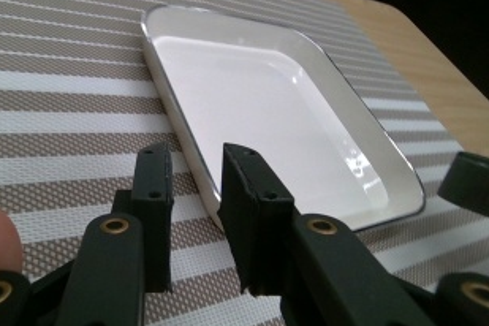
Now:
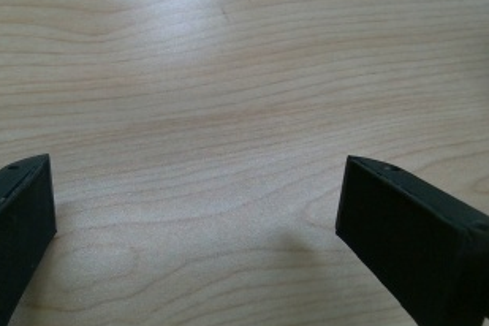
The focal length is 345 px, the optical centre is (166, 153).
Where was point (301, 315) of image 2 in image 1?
out of view
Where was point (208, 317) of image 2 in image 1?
out of view
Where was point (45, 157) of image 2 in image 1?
on the gripper
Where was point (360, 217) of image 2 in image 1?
on the gripper
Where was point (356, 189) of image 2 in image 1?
on the gripper
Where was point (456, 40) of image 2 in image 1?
out of view
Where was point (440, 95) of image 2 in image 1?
out of view
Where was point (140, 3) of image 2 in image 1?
out of view
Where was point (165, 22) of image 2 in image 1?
out of view
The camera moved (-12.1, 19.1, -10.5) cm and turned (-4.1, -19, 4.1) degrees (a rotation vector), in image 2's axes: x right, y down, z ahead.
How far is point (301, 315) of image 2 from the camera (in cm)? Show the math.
Same point in image 1: out of view, so can't triangulate
Estimated depth ~ 9.6 cm
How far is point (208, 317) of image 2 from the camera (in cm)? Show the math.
Same point in image 1: out of view, so can't triangulate
Estimated depth ~ 9.4 cm
